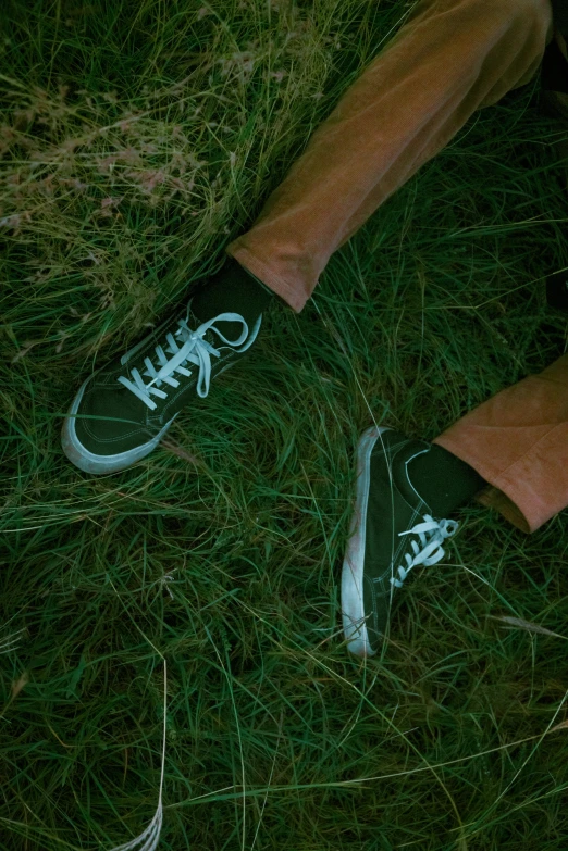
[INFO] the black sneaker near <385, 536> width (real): 0.12 metres
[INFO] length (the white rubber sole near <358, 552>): 0.29 metres
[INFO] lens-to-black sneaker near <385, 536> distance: 1.22 metres
